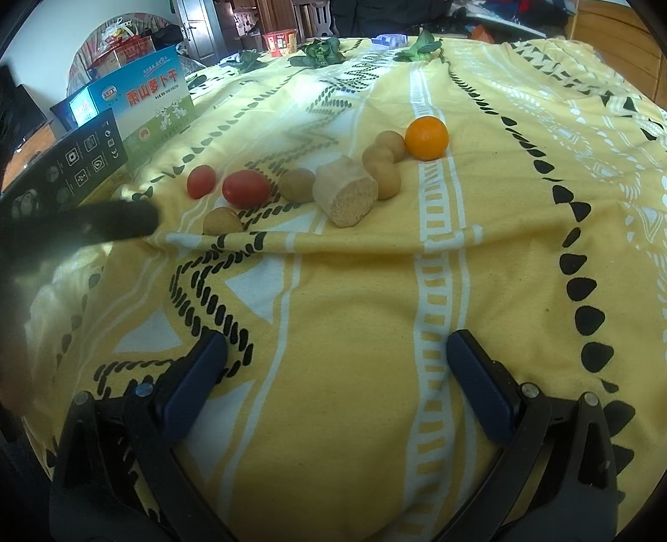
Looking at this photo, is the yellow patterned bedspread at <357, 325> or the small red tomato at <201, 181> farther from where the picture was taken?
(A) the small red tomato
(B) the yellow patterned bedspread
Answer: A
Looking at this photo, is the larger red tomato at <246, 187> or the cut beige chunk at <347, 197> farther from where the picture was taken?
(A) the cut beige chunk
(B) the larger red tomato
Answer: B
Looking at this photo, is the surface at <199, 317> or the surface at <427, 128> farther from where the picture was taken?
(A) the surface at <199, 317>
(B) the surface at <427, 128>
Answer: B
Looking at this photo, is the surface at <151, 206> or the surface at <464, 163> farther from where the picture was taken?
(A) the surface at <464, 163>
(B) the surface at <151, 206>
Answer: A
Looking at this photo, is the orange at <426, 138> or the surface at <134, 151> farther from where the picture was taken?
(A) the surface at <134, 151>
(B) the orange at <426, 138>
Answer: A
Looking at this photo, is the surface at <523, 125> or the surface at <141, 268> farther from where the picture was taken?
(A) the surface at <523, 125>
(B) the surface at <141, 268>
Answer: A
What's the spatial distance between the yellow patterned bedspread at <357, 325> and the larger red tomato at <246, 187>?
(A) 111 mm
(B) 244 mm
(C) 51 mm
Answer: A
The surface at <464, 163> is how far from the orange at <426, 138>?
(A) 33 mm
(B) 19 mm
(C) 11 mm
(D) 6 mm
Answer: A
